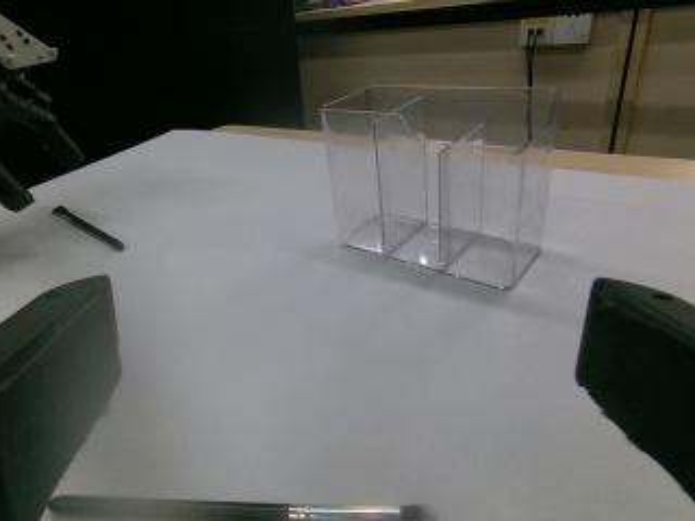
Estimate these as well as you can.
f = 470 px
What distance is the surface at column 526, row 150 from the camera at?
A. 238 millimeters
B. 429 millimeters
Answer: A
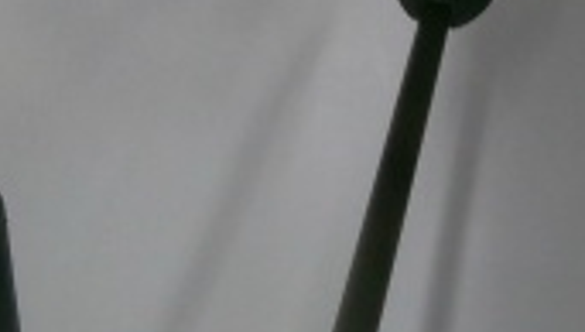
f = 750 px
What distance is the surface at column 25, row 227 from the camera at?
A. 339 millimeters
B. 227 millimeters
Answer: B
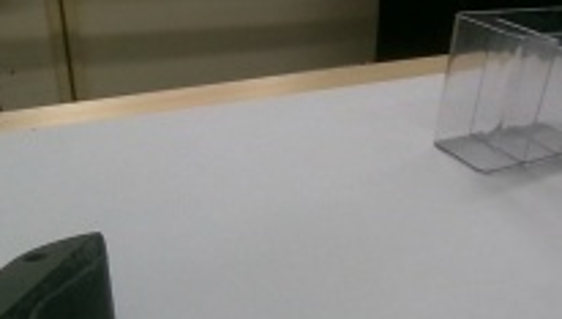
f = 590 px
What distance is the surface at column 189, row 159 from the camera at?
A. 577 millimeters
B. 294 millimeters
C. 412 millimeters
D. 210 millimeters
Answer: C
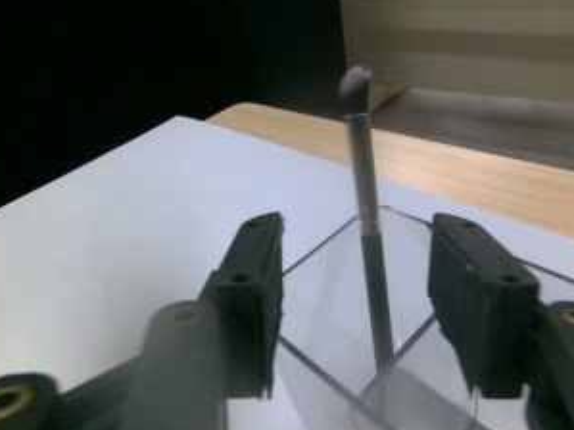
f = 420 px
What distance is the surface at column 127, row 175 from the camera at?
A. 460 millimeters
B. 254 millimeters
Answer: A
